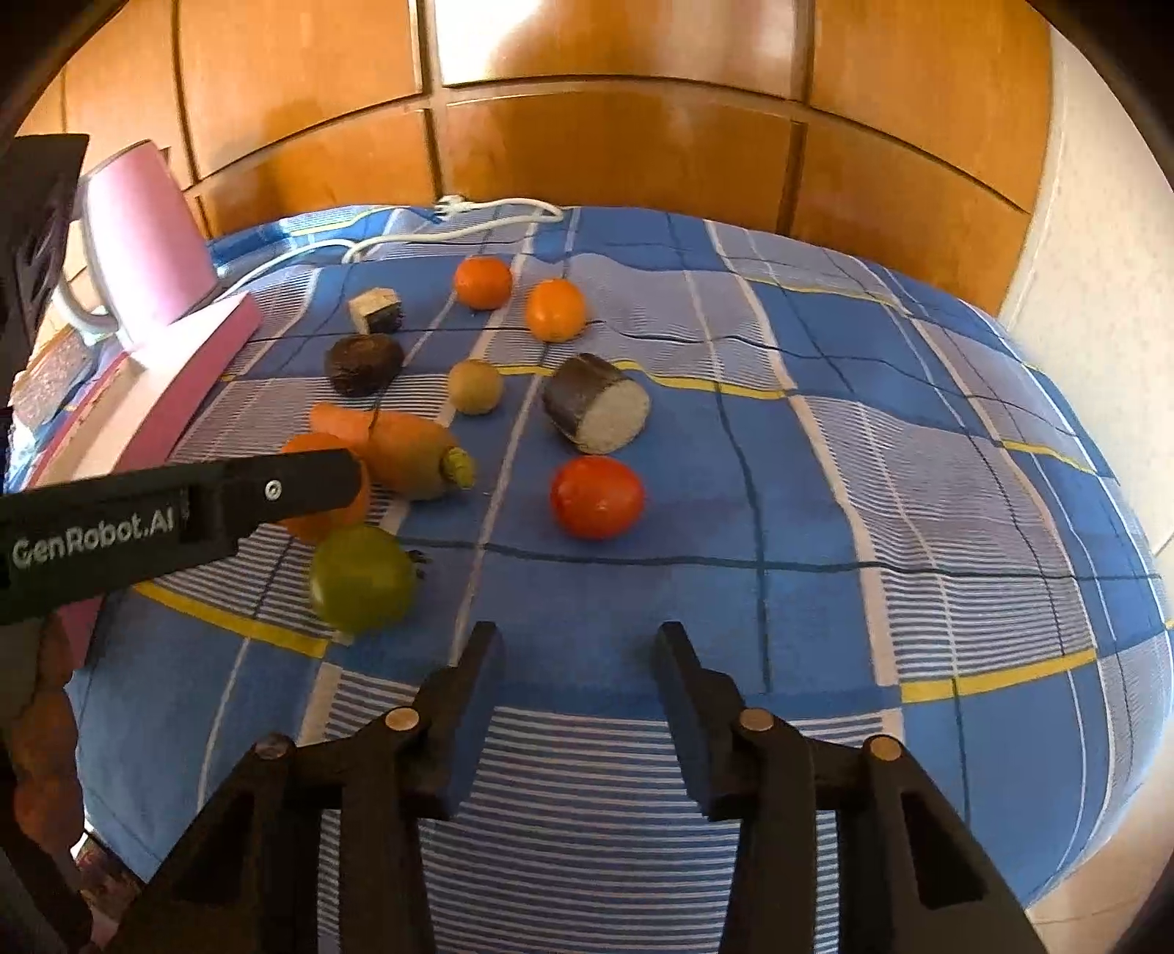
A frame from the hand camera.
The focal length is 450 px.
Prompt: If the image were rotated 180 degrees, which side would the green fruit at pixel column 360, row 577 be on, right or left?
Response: right

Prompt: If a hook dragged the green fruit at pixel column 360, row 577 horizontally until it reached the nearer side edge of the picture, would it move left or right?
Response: left

